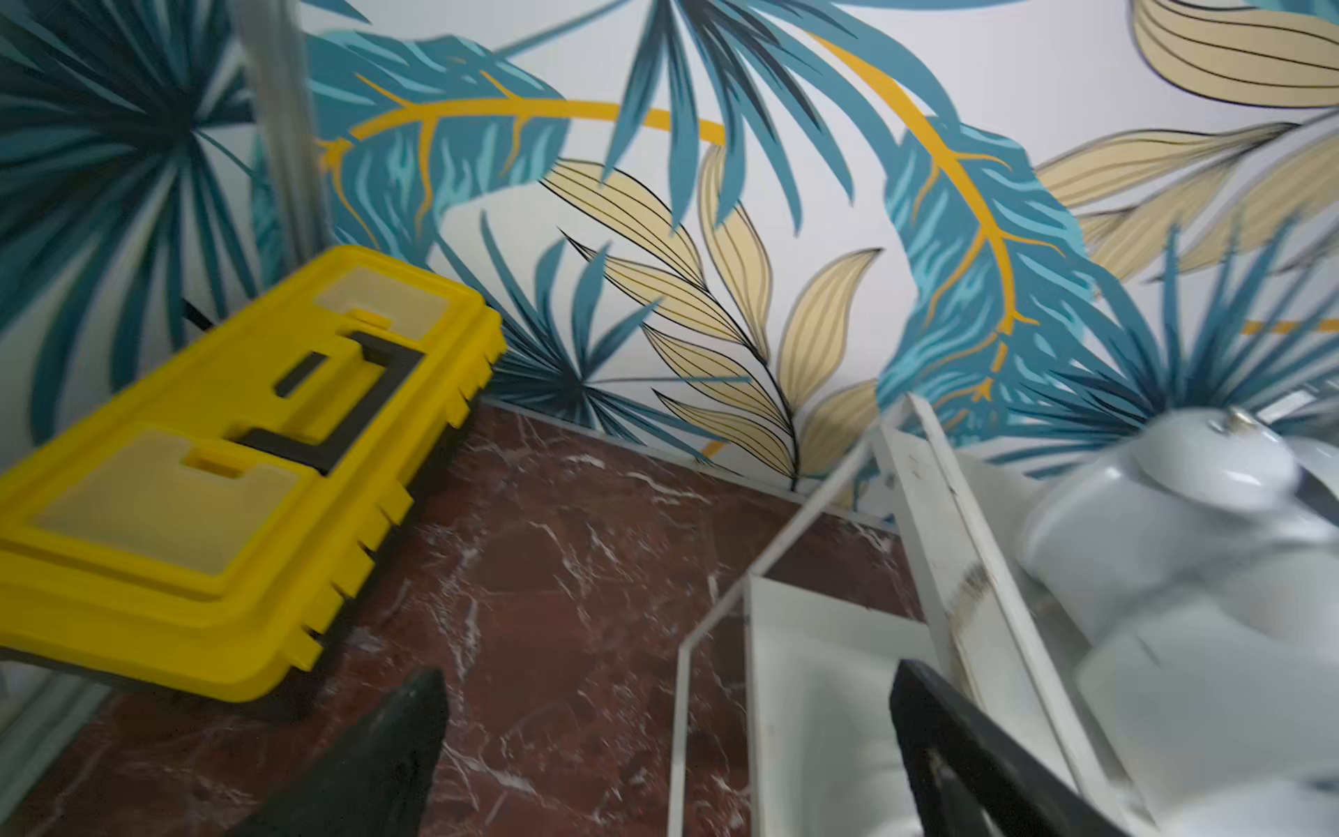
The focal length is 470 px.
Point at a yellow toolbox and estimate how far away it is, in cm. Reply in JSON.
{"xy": [197, 518], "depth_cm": 26.5}
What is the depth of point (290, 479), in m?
0.294
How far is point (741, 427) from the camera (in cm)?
66.0
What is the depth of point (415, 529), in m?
0.479
